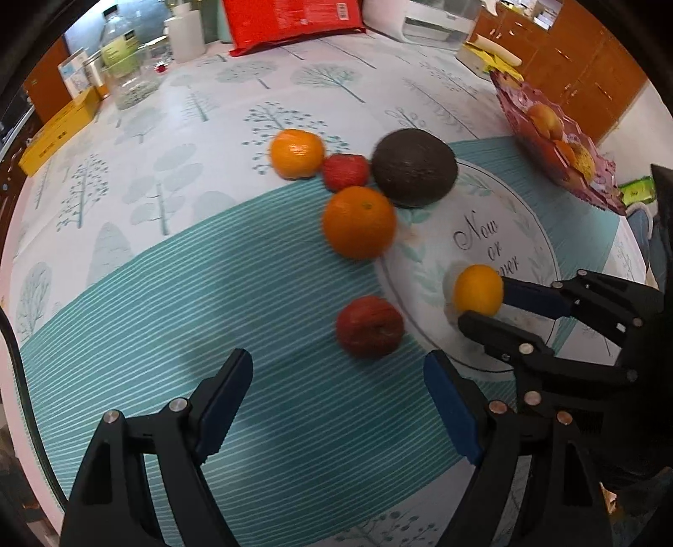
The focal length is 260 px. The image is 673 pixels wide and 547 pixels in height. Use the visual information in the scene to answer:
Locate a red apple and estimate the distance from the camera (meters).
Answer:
(369,332), 0.126 meters

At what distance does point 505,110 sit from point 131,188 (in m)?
0.419

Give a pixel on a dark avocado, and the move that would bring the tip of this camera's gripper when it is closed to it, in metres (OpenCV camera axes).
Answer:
(414, 168), offset (0.049, -0.107, 0.012)

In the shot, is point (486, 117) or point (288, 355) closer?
point (288, 355)

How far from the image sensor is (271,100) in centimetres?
22.3

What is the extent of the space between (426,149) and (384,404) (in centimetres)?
16.0

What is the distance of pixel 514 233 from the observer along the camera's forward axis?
0.196m

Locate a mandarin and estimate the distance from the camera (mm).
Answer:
(296,153), 155 mm

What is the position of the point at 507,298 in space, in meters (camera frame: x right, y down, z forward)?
(0.112, 0.008, 0.141)

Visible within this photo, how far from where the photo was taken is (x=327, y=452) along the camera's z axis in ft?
0.415

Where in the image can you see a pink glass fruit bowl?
(586,190)

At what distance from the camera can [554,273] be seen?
18.9cm

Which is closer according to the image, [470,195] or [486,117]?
[470,195]

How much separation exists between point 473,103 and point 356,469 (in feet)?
1.519

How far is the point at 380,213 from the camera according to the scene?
0.142m

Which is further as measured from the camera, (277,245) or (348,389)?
(277,245)

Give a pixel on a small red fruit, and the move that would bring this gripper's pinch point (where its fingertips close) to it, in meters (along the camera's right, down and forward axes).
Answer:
[345,171], offset (0.007, -0.109, 0.027)

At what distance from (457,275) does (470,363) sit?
6.4cm

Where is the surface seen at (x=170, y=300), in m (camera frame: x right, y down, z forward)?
(-0.108, 0.010, 0.145)

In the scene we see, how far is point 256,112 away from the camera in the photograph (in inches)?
8.42

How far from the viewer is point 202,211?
0.553ft

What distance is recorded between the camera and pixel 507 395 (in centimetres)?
14.6
